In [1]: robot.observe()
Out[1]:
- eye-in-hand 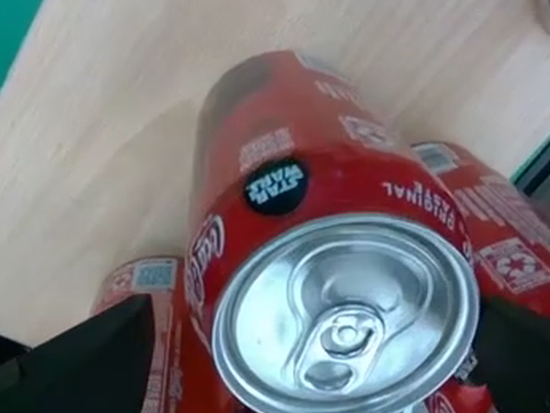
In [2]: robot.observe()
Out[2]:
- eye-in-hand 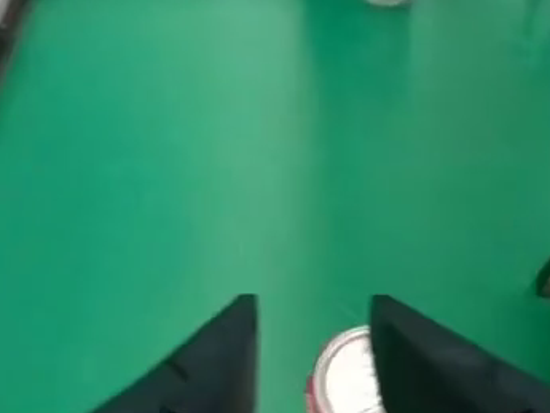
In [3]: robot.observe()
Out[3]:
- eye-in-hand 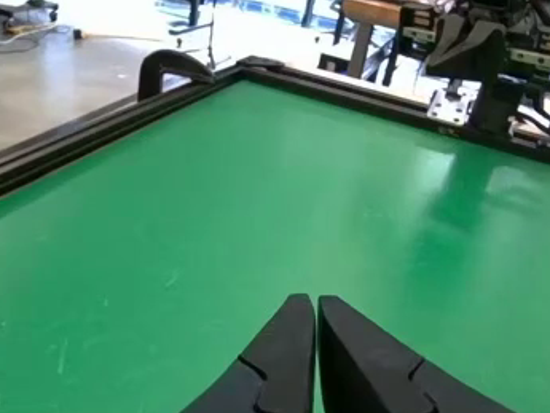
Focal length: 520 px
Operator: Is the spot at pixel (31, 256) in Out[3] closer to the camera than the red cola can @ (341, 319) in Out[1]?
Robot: No
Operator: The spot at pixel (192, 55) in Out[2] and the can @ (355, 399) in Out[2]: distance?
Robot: 42.2 cm
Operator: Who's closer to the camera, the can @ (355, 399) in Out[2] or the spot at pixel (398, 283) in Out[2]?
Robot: The can @ (355, 399) in Out[2]
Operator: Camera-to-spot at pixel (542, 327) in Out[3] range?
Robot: 36.3 cm
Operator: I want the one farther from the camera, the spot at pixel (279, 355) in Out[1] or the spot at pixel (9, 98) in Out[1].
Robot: The spot at pixel (9, 98) in Out[1]
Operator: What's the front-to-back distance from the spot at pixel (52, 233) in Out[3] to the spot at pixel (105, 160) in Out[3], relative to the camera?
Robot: 11.8 cm
